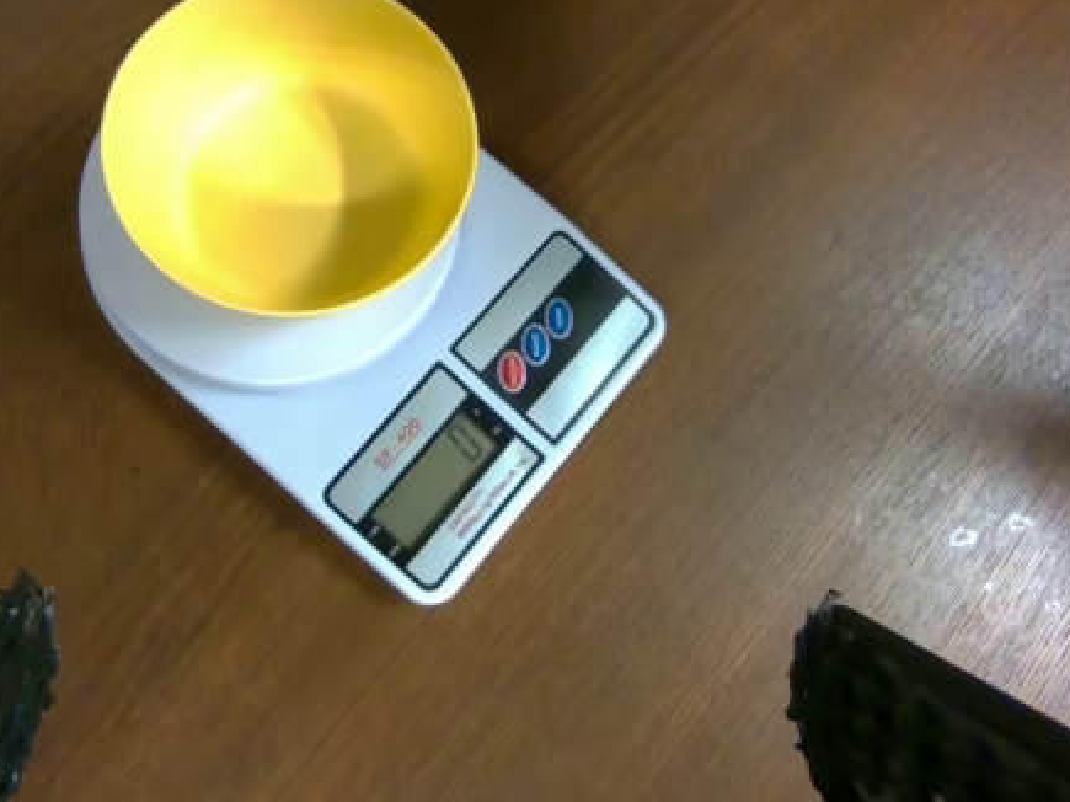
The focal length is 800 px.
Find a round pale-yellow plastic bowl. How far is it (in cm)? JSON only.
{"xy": [291, 129], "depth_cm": 30.0}
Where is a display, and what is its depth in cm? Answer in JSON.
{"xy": [461, 448], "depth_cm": 30.6}
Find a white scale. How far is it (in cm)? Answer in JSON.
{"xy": [412, 407], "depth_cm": 30.4}
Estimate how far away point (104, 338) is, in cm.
32.4
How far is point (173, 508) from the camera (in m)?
0.312
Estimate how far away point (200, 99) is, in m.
0.289
